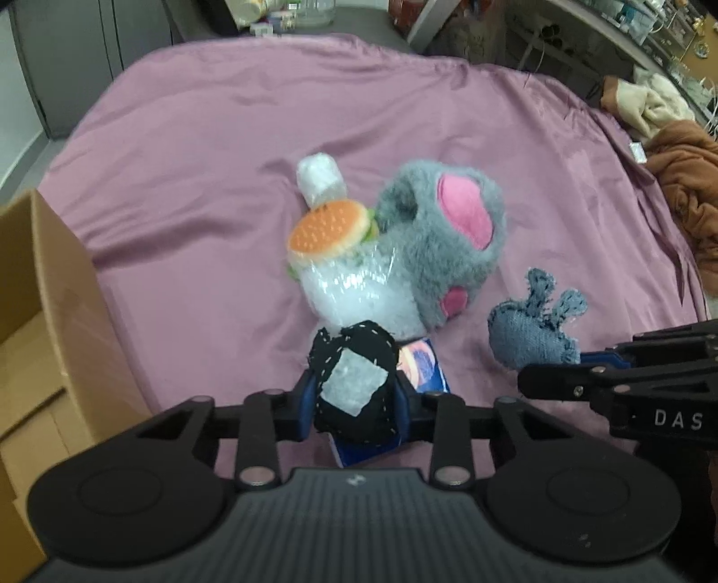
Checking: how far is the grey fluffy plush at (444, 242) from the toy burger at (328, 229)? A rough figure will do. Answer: 69 millimetres.
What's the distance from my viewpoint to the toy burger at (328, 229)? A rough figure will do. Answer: 195 millimetres.
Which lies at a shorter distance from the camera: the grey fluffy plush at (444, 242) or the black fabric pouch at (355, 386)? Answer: The black fabric pouch.
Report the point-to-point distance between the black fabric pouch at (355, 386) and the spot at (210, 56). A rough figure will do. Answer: 470 millimetres.
